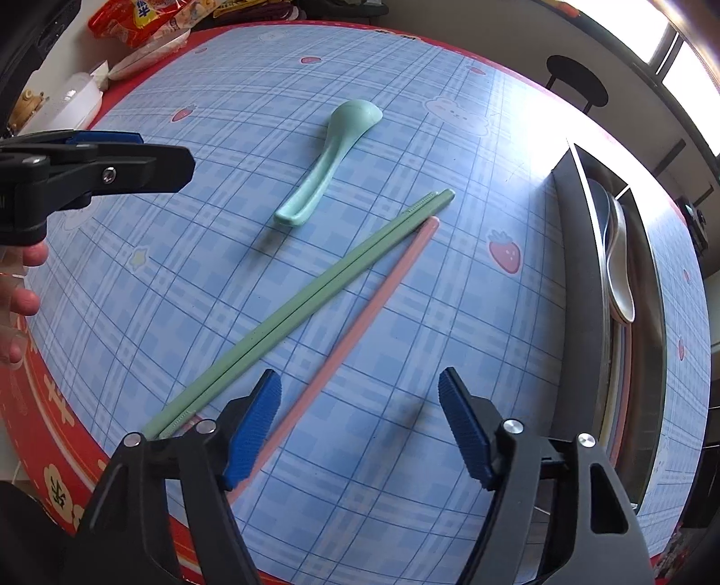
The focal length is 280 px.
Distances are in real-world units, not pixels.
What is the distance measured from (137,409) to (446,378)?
165mm

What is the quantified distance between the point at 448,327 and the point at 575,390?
0.279 feet

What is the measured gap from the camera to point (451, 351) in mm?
134

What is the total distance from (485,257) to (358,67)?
258mm

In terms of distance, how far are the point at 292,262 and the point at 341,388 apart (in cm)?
7.0

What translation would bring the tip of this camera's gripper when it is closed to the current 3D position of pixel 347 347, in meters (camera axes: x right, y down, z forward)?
(-0.006, -0.014, 0.002)

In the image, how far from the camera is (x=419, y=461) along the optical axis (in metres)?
0.115

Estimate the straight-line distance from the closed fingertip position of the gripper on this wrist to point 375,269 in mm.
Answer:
56

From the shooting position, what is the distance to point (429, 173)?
17.4cm

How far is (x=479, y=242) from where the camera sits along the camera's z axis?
157 millimetres

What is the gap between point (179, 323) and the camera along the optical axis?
0.428 feet

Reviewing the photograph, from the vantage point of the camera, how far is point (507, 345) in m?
0.136

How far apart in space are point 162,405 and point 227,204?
12.8cm

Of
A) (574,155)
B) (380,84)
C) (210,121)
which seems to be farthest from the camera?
(380,84)

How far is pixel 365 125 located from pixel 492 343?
16.6 cm

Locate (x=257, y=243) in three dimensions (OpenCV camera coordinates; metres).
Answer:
(-0.057, -0.032, 0.149)

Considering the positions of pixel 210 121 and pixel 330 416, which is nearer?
pixel 330 416

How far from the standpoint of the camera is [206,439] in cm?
6.3

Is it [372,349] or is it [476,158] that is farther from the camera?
[476,158]

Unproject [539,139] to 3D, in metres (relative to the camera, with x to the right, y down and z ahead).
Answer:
(0.193, -0.169, 0.210)

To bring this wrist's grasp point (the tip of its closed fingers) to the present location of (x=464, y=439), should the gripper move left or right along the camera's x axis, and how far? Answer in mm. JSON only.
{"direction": "right", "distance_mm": 35}

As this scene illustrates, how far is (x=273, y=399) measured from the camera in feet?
0.338

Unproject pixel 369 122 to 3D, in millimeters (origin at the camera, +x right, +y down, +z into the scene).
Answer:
(9, -129, 172)

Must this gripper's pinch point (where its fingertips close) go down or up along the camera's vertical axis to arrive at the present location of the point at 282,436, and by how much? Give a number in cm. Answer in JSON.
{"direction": "down", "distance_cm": 2.8}

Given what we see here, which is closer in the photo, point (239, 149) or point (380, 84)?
point (239, 149)

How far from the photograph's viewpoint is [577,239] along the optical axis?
0.468ft

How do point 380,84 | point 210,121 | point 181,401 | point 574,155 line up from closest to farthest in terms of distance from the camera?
1. point 181,401
2. point 574,155
3. point 210,121
4. point 380,84
